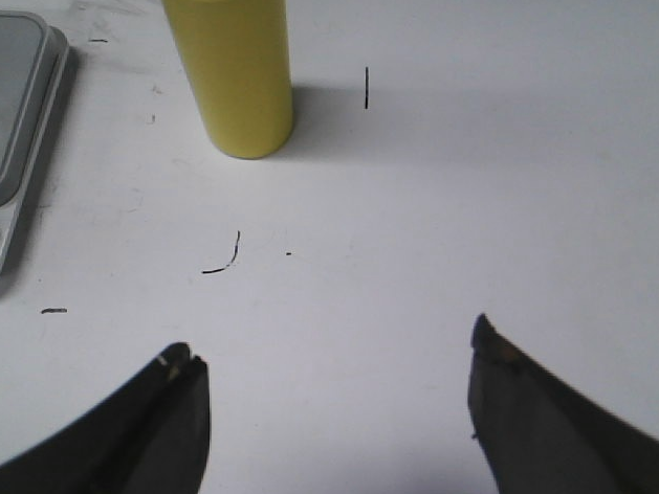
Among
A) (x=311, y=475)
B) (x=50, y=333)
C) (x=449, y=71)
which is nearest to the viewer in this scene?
(x=311, y=475)

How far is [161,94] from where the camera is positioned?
15.04 inches

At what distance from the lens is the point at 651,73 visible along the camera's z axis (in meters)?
0.404

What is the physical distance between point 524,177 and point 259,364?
0.730 ft

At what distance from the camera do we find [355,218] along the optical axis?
0.350 metres

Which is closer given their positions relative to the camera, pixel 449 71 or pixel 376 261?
pixel 376 261

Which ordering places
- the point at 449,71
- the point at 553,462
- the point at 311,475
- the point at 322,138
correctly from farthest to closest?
1. the point at 449,71
2. the point at 322,138
3. the point at 311,475
4. the point at 553,462

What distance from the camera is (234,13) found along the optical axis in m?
0.243

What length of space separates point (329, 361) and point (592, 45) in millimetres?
327

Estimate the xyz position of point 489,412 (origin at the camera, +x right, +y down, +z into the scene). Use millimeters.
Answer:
(32, 33, 104)

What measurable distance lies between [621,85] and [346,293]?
0.894 feet

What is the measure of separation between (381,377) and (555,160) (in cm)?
20.0

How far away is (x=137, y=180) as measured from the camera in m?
0.355

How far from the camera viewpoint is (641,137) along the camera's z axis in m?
0.381

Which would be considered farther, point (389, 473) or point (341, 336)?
point (341, 336)

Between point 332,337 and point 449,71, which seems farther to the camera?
point 449,71

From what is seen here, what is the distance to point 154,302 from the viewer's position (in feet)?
1.064

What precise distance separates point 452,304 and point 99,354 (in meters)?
0.218

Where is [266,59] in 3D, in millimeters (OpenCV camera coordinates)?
(-34, -101, 276)

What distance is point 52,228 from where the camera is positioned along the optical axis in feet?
1.114

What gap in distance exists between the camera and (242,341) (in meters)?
0.317

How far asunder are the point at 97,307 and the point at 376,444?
0.615 feet

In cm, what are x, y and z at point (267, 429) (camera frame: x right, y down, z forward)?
(-3.5, 10.5, 29.9)
